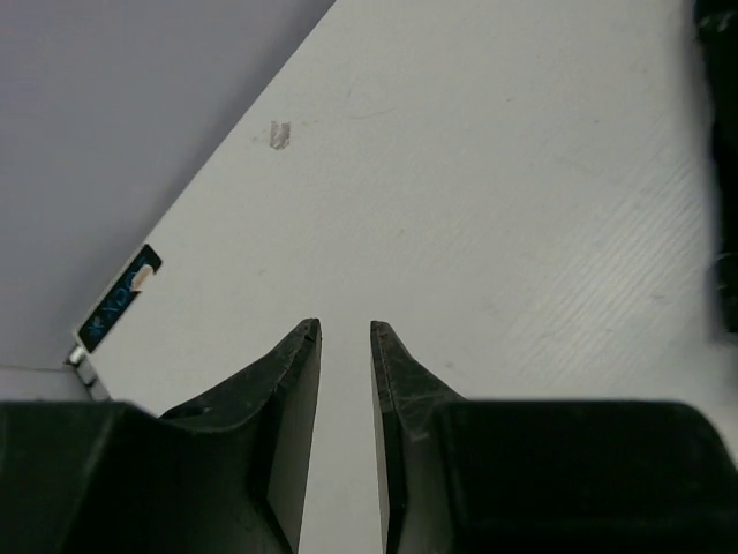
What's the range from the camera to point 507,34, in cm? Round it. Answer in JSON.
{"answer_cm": 32}
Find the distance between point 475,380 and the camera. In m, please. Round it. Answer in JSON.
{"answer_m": 0.27}
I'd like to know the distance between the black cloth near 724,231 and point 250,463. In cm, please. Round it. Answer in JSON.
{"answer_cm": 28}
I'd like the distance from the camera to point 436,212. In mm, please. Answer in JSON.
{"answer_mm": 312}
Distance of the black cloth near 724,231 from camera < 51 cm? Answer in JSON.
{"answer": true}
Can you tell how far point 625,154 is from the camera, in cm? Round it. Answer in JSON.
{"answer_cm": 27}
